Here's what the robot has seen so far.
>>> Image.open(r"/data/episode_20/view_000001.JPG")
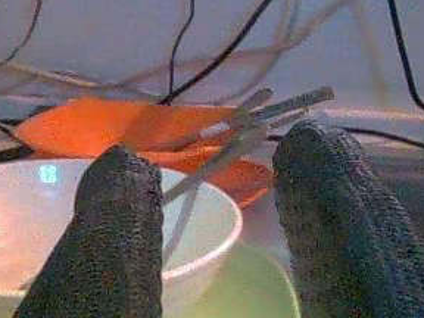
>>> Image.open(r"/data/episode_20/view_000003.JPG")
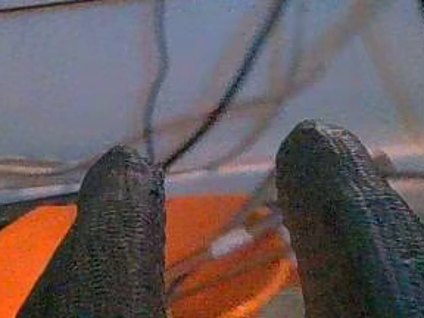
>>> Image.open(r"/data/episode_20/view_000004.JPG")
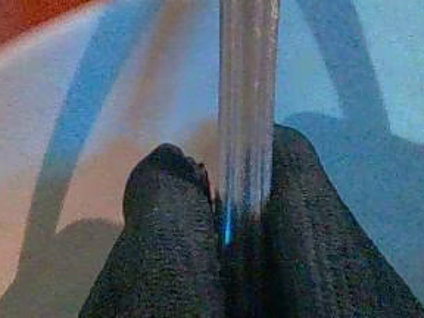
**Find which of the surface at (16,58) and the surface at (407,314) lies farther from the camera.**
surface at (16,58)

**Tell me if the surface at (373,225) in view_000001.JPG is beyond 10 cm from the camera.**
no

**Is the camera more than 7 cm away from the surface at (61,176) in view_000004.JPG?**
yes

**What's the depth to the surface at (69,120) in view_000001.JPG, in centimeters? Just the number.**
53.9

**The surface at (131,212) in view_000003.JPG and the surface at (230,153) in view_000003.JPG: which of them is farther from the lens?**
surface at (230,153) in view_000003.JPG

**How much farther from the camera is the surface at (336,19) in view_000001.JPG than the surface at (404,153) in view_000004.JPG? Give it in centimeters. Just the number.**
53.9

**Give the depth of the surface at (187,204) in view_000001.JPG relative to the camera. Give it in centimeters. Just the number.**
31.8

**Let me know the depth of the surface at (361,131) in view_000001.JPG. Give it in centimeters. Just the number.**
69.1

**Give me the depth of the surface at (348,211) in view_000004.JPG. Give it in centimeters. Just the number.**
7.5

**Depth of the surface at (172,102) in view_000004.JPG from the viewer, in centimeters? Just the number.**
11.4

